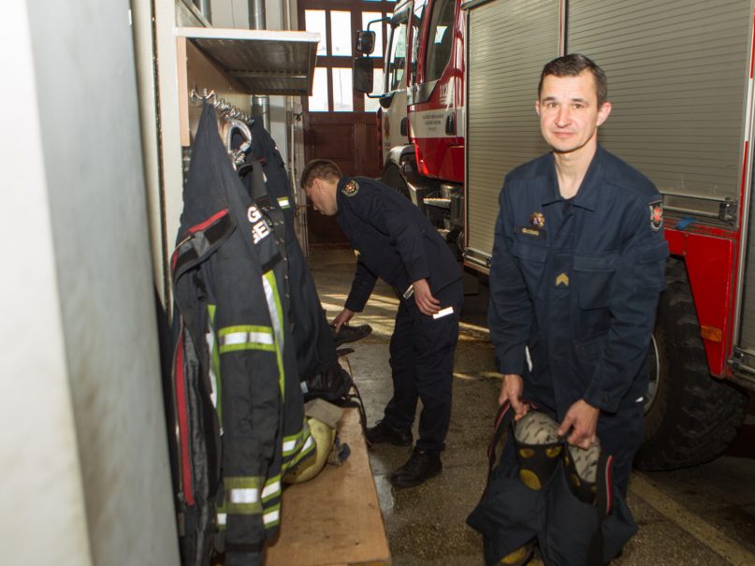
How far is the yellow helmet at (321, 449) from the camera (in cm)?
287.7
